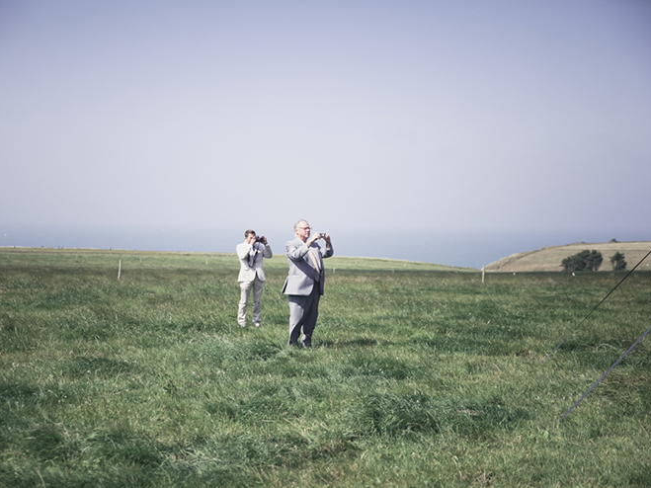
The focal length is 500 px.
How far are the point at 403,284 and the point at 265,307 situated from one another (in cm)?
1159

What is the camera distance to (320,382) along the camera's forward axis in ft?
23.2

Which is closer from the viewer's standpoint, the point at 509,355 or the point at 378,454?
the point at 378,454

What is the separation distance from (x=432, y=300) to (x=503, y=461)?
13278 mm

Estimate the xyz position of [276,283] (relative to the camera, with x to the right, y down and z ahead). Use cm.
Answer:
(-253, 200, 2569)

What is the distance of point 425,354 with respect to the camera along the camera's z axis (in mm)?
9301

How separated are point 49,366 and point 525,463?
6989 mm

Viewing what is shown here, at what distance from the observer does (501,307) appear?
16203 millimetres

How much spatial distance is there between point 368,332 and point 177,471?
751 centimetres

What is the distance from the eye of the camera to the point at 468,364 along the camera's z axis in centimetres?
855

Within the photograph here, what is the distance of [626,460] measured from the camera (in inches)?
189

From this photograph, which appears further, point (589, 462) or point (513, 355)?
point (513, 355)

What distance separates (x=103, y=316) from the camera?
12396mm

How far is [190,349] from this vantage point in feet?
30.3

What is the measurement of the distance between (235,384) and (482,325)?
7672 mm

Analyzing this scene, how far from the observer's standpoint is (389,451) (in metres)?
5.00

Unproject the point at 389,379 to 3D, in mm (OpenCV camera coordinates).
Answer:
(951, 2021, 7499)

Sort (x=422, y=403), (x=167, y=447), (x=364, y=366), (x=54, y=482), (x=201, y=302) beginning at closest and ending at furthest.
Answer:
1. (x=54, y=482)
2. (x=167, y=447)
3. (x=422, y=403)
4. (x=364, y=366)
5. (x=201, y=302)

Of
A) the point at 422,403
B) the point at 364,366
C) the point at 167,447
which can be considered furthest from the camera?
the point at 364,366

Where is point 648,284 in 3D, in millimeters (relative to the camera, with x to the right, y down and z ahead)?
(16965, 2114, 26795)

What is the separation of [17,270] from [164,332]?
27.6m

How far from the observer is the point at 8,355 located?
8.57 metres

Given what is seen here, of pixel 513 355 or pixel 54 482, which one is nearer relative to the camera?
pixel 54 482
